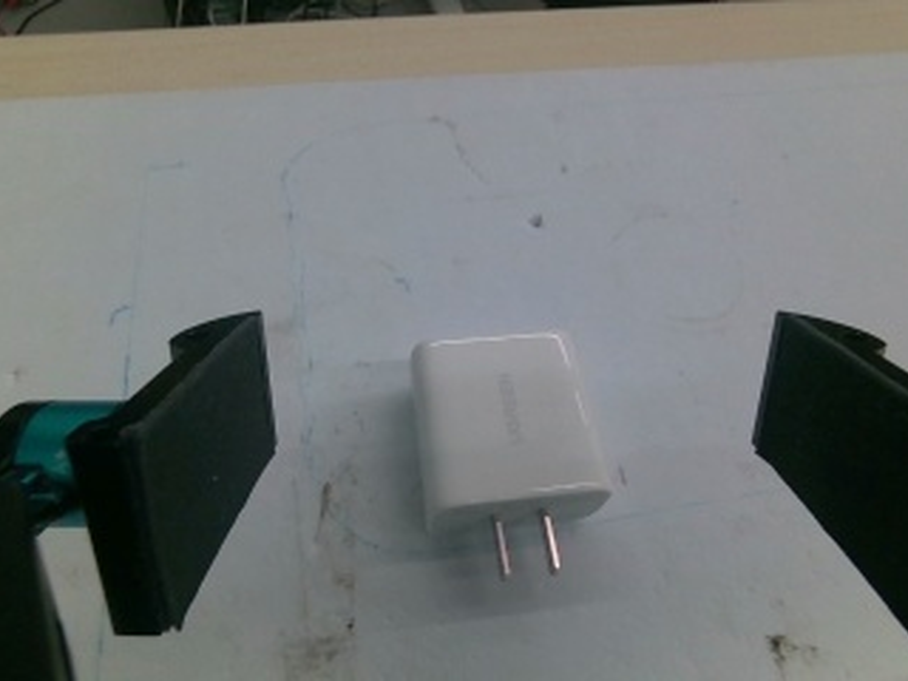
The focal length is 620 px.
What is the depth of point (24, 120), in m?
0.247
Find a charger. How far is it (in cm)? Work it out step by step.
Position in the image: (506, 441)
Edge pixels: (420, 464), (595, 447)
Apparent size = √((595 - 420)² + (464 - 447)²) = 176 px
Physical size ≈ 4.5 cm
Distance = focal length · physical size / apparent size = 620 · 4.5 / 176 = 15.9 cm
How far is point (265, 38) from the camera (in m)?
0.298
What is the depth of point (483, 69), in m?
0.287
